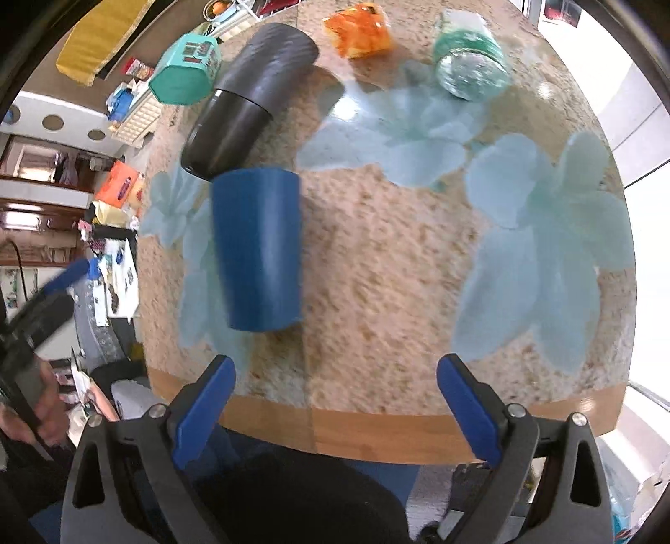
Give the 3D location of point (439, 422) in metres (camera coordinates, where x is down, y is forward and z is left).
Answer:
(0.115, 0.181, -0.084)

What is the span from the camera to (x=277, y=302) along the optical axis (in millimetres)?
180

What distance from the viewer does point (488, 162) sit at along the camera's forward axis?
6.44 inches

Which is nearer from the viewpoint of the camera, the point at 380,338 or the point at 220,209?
the point at 220,209

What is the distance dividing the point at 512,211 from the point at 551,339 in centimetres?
10.6

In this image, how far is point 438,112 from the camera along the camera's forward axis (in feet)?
0.575

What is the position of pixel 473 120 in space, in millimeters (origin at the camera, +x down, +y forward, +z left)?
(-141, 165, -116)

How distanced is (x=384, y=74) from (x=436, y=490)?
4.234ft

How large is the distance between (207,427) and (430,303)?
0.166 metres

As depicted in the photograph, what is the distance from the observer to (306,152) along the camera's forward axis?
22.0cm

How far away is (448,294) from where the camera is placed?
0.180 metres

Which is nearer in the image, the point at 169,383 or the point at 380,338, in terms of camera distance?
the point at 380,338

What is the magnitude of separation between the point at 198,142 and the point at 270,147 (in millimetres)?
77

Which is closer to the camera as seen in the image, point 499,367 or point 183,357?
point 499,367

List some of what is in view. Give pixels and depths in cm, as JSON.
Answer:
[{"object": "cup", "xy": [260, 247], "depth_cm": 16.9}]

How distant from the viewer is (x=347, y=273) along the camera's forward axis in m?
0.208

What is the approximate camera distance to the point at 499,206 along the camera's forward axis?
0.534 feet

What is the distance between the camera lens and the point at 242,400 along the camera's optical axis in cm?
25.5
